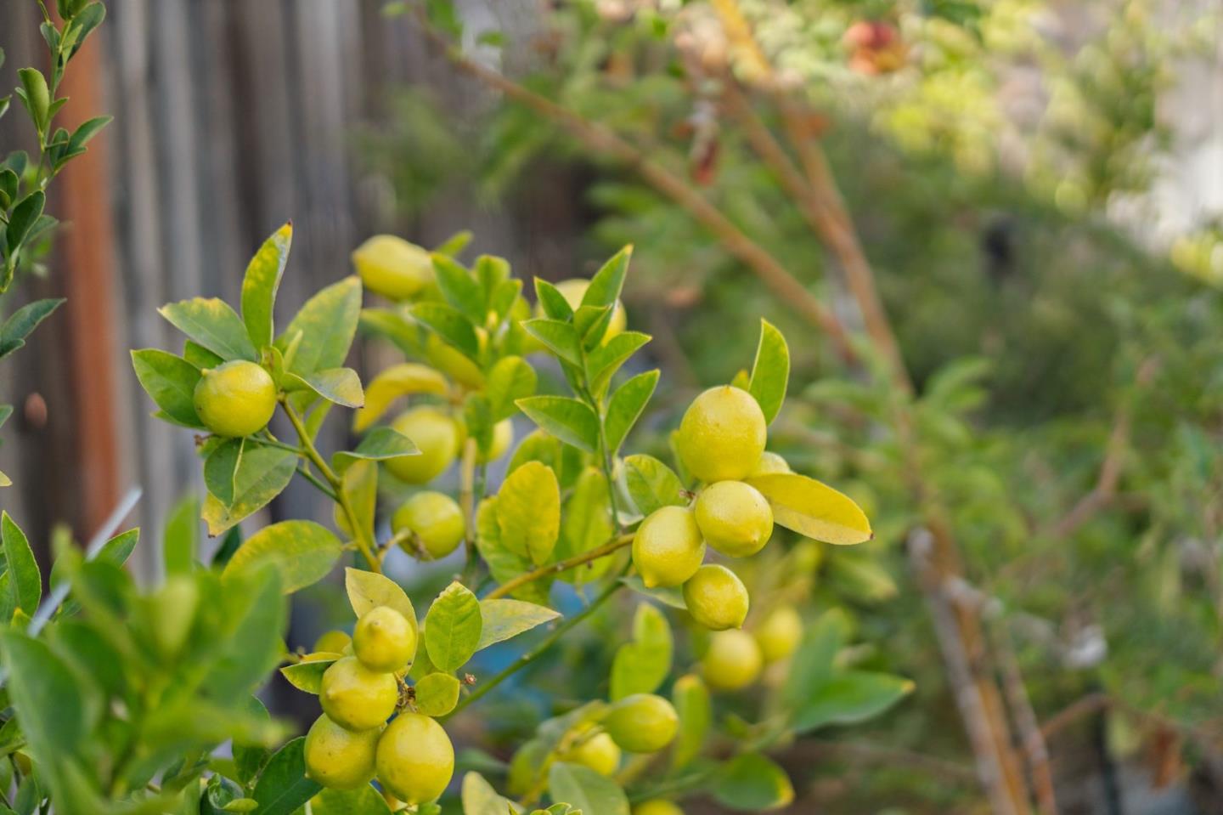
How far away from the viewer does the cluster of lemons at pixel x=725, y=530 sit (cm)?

62.9 cm.

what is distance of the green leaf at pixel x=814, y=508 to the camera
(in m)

0.656 m.

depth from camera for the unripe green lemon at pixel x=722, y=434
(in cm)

64.2 cm.

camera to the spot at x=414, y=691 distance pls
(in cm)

64.6 cm.

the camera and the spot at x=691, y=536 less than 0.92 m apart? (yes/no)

Yes.

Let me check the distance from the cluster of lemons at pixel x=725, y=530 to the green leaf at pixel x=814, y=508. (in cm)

4.7 cm.

